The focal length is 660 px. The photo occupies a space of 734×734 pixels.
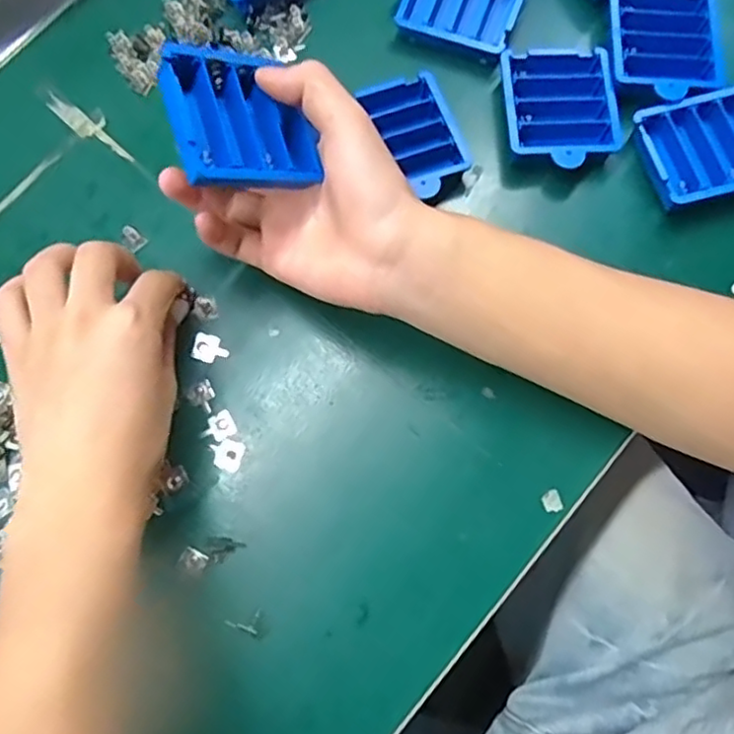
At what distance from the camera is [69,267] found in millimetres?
322

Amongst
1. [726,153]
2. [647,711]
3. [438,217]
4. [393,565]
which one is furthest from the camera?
[647,711]

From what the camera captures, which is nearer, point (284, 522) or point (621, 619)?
point (284, 522)

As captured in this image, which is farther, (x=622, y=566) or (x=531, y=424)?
(x=622, y=566)

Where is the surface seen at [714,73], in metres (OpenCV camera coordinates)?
(0.206, -0.173, 0.394)

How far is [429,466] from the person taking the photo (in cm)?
35.8

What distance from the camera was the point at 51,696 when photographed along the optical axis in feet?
0.857

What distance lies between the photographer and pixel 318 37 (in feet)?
1.426

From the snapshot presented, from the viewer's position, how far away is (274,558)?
346 millimetres

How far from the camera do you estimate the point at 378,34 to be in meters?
0.434

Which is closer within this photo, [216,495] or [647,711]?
[216,495]

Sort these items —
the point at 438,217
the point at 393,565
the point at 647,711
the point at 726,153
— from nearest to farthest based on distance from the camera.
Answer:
the point at 438,217, the point at 393,565, the point at 726,153, the point at 647,711

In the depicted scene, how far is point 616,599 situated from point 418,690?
0.185 m

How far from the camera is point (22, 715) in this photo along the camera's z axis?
9.97 inches

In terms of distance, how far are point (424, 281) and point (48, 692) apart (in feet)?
0.771

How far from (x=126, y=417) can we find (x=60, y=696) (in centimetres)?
11.7

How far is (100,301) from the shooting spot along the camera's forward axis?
30.9 cm

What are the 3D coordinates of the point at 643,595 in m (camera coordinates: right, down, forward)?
(0.183, 0.151, 0.434)

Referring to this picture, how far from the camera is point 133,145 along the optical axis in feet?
1.369

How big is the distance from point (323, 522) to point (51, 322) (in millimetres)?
167

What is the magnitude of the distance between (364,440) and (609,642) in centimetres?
24.4

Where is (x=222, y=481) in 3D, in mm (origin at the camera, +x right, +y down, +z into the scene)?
(-79, 63, 359)

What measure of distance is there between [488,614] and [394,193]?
0.215 metres
